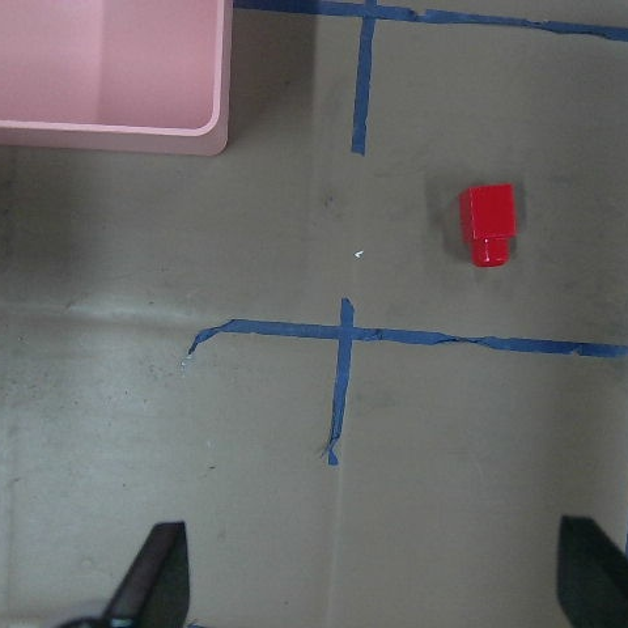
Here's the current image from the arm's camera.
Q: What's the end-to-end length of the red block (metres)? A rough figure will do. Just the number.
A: 0.06
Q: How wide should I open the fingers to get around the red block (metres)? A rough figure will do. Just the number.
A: 0.04
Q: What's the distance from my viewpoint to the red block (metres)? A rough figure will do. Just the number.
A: 0.43
